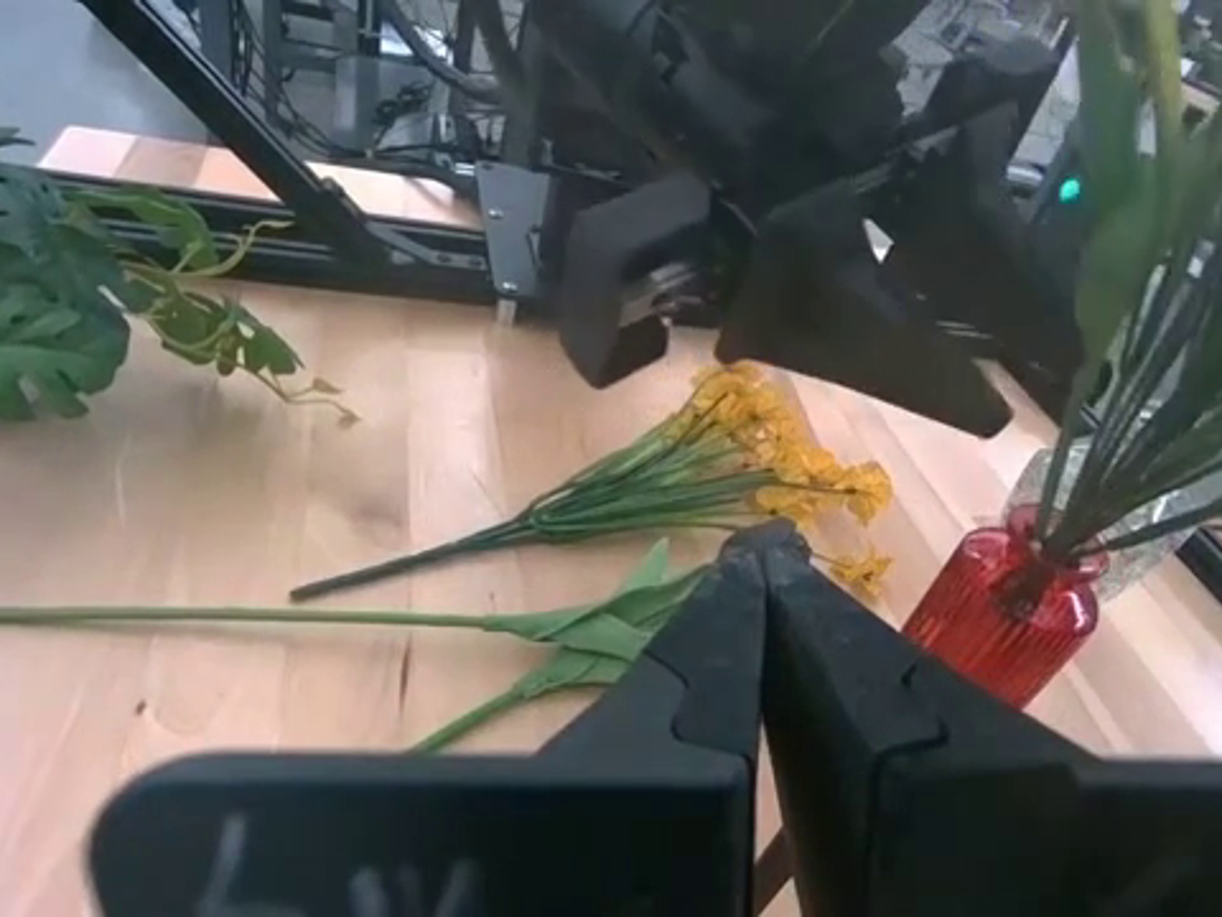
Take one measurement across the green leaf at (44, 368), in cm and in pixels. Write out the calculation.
Physical size ≈ 4.0 cm
Edges: (44, 301), (44, 411)
Size in the image = 411 - 301 = 110 px
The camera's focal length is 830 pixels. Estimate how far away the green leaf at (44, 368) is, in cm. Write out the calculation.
Distance = focal length * physical size / size in the image = 830 * 4.0 / 110 = 30.2 cm
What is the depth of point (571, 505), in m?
0.406
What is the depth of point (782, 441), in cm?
45.6
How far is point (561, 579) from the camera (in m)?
0.378
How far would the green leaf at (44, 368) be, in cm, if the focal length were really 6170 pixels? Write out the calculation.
Distance = focal length * physical size / size in the image = 6170 * 4.0 / 110 = 224.4 cm
